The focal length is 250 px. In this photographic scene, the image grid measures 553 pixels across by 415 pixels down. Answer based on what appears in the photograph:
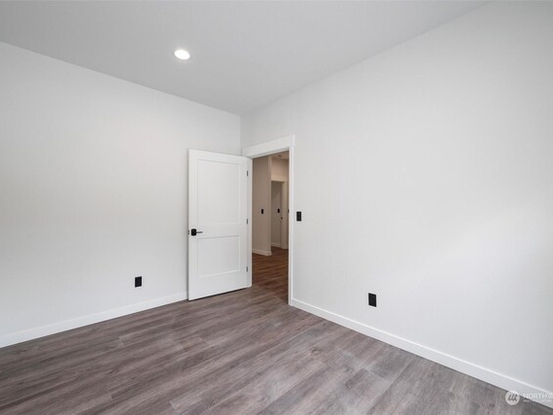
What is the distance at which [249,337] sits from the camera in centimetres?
231

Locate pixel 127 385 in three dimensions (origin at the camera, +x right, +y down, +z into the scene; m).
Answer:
(-1.02, 1.21, 1.67)

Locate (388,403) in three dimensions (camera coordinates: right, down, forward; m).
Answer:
(0.69, 1.22, 1.58)

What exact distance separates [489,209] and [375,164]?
0.90 meters

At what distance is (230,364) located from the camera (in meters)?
1.91

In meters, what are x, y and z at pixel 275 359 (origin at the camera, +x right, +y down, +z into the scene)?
(-0.01, 1.21, 2.00)

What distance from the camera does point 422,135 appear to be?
2108 mm

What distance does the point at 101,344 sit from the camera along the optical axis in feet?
7.05

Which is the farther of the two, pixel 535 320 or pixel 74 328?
pixel 74 328

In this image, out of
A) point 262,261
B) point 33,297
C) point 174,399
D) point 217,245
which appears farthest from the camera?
point 262,261

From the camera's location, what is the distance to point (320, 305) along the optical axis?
2.83 m

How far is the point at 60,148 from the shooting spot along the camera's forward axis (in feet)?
7.64

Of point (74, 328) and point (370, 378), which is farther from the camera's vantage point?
point (74, 328)

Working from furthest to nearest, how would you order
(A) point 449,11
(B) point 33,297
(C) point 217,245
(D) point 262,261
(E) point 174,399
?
(D) point 262,261, (C) point 217,245, (B) point 33,297, (A) point 449,11, (E) point 174,399

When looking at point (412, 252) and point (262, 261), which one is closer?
point (412, 252)

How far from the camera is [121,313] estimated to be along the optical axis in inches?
106

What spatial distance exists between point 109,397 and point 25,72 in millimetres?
2775

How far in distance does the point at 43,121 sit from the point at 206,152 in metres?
1.62

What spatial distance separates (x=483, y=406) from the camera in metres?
1.58

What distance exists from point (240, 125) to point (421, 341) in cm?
346

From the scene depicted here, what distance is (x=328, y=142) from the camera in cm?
275

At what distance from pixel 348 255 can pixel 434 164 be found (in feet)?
3.66

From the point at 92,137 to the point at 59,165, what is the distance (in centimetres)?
42
